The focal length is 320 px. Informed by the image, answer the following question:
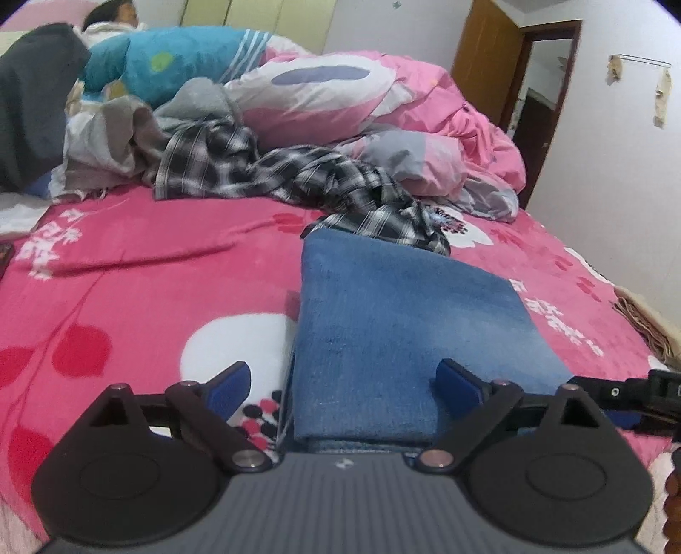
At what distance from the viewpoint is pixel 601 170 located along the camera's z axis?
126.7 centimetres

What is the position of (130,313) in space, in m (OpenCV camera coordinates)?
(-0.154, 0.016, 0.194)

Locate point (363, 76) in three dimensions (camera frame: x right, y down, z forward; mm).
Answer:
(47, -481, 592)

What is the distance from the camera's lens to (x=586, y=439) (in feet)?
0.175

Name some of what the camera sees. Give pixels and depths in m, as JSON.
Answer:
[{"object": "folded blue jeans", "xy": [408, 323], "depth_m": 0.192}, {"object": "dark doorway", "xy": [541, 98], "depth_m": 2.247}, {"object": "pink blanket", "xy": [170, 272], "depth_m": 0.246}, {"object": "rumpled pink quilt", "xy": [425, 98], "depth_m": 0.739}]

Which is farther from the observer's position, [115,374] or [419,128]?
[419,128]

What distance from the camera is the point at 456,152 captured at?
0.635 meters

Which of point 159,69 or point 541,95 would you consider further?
point 541,95

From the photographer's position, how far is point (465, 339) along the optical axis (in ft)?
0.659

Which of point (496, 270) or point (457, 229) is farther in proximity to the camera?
point (457, 229)

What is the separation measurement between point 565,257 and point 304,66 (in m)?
0.777

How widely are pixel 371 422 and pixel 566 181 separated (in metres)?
2.152

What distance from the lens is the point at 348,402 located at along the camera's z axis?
0.442 ft

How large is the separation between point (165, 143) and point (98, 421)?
0.464 metres

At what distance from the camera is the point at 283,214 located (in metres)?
0.419

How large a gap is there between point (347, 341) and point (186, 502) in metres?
0.126

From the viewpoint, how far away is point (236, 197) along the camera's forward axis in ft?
1.450

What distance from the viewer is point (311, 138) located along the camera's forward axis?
590 mm
